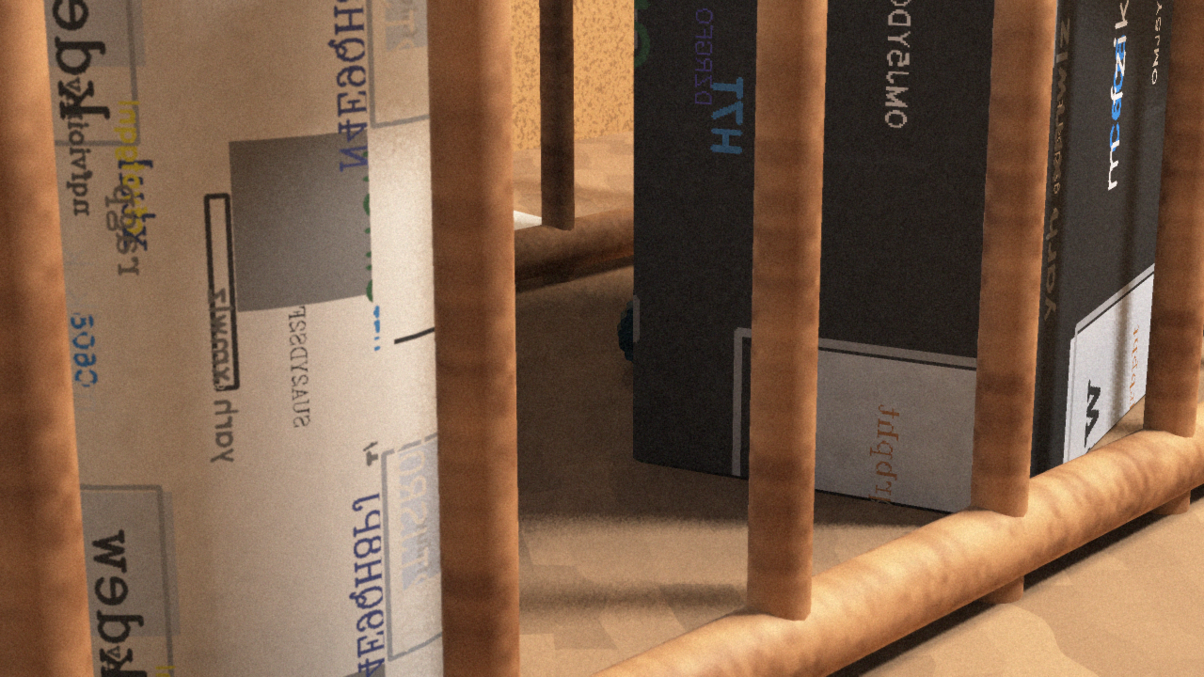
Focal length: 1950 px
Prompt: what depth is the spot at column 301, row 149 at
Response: Relative to the camera, the spot at column 301, row 149 sits at a depth of 18.4 centimeters.

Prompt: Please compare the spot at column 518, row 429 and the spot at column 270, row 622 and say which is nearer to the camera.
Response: Of the spot at column 518, row 429 and the spot at column 270, row 622, the camera is closer to the spot at column 270, row 622.

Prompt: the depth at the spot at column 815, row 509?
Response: The scene depth at the spot at column 815, row 509 is 28.4 centimeters.

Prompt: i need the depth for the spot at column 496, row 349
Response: Relative to the camera, the spot at column 496, row 349 sits at a depth of 17.3 centimeters.

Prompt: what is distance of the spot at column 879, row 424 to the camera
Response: From the lens, the spot at column 879, row 424 is about 28.2 centimeters away.

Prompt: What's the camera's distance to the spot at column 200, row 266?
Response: Looking through the camera, the spot at column 200, row 266 is about 18.3 centimeters away.

